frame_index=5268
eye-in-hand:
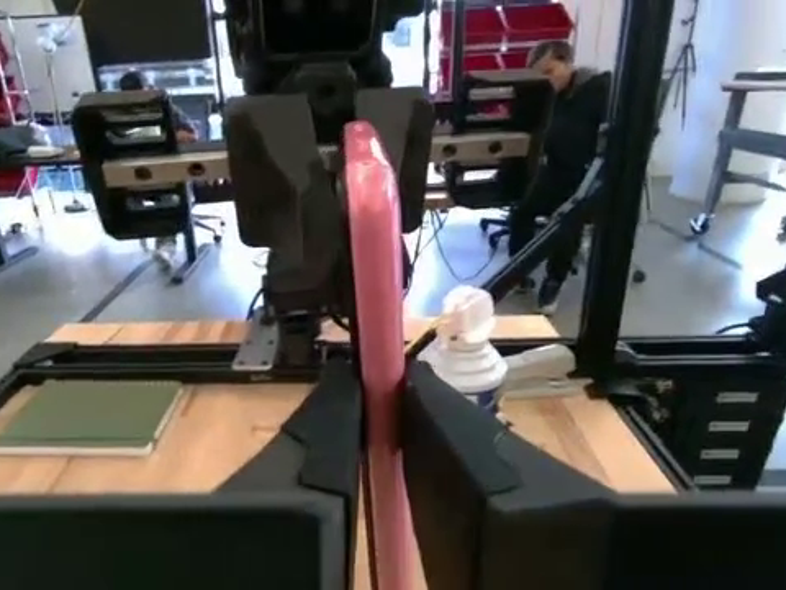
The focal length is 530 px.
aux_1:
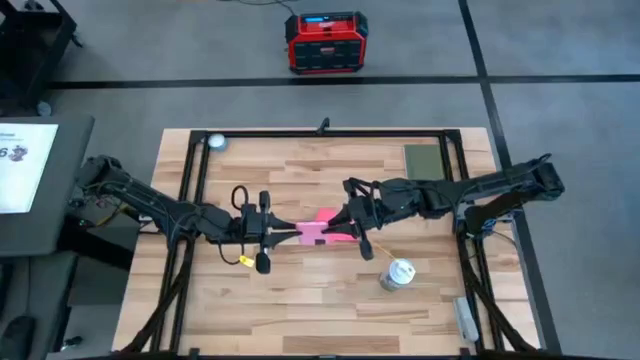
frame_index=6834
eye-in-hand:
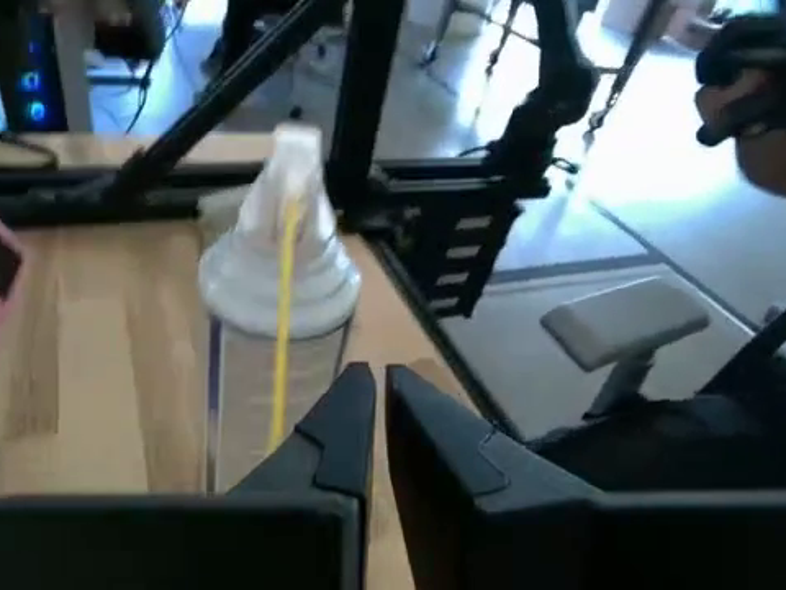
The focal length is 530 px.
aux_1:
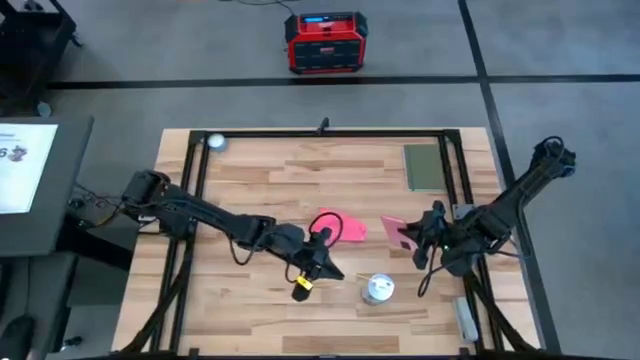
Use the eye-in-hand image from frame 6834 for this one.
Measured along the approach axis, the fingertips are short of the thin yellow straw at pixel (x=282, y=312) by 0.074 m.
